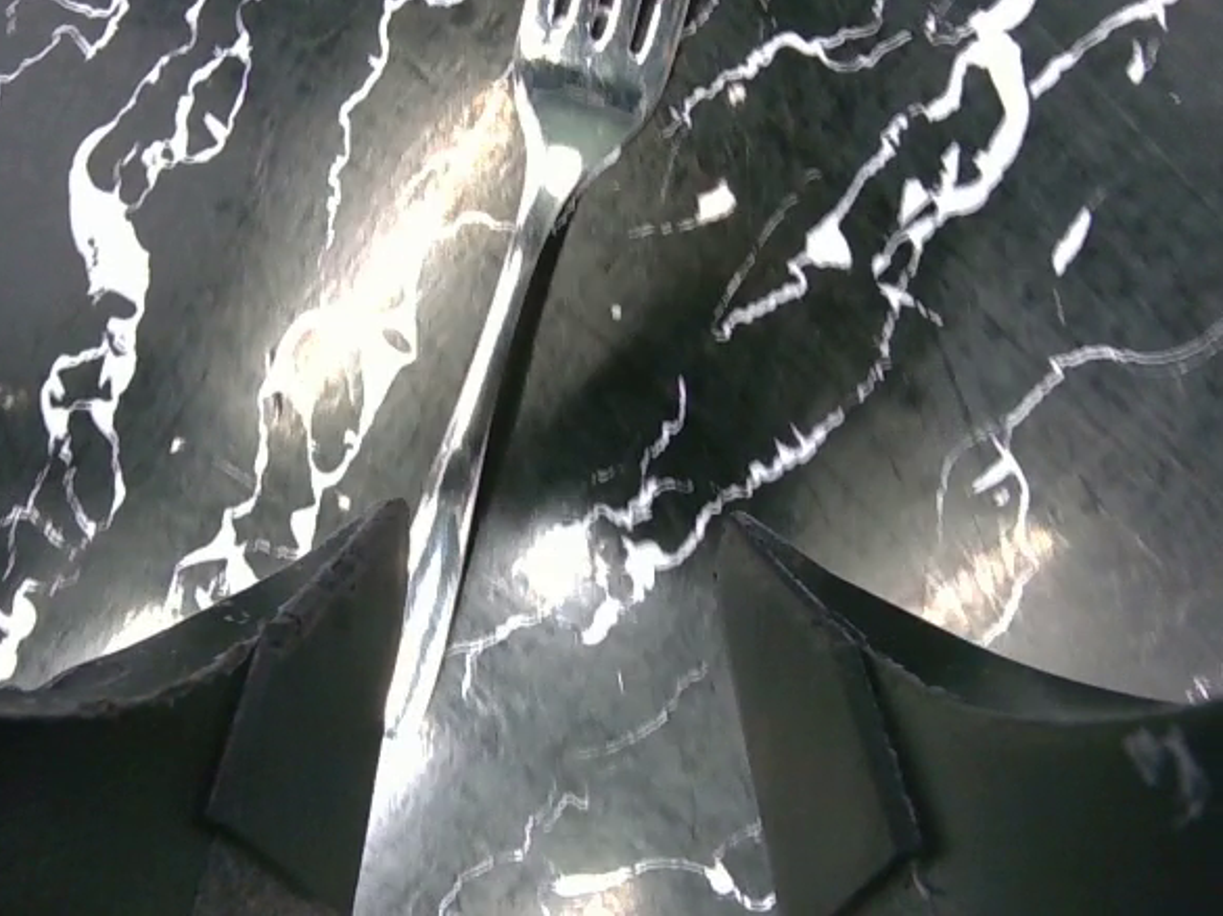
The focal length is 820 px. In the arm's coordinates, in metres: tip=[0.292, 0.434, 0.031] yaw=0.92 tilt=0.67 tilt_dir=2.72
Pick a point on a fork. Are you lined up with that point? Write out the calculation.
Fork: pixel (592, 59)
Where the gripper would land if lowered straight down: (568, 501)
Offset right in the image ≈ 0.006 m
Offset up in the image ≈ 0.081 m
Image right, in the arm's axes = (cos(yaw), sin(yaw)) = (cos(0.92), sin(0.92)) = (0.606, 0.796)
Image up, in the arm's axes = (-sin(yaw), cos(yaw)) = (-0.796, 0.606)
Move = offset right × image right + offset up × image up = 0.006 × (0.606, 0.796) + 0.081 × (-0.796, 0.606) = (-0.061, 0.054) m
New position = tip + move = (0.292, 0.434) + (-0.061, 0.054) = (0.231, 0.488) m
Length of the move = √((-0.061)² + 0.054²) = 0.081 m
Lined up (within 0.02 m)? 0.081 ≥ 0.02, so no
